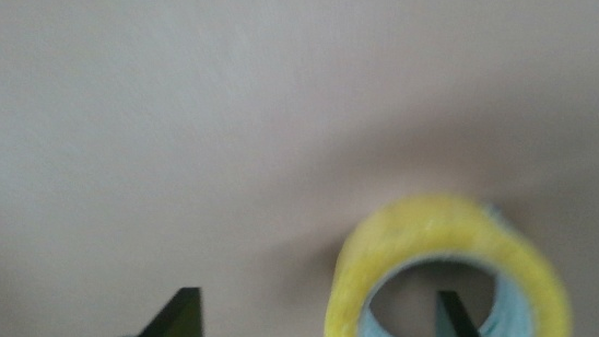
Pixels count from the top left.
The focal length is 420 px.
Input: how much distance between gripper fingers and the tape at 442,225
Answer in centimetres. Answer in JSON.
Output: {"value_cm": 5.5}
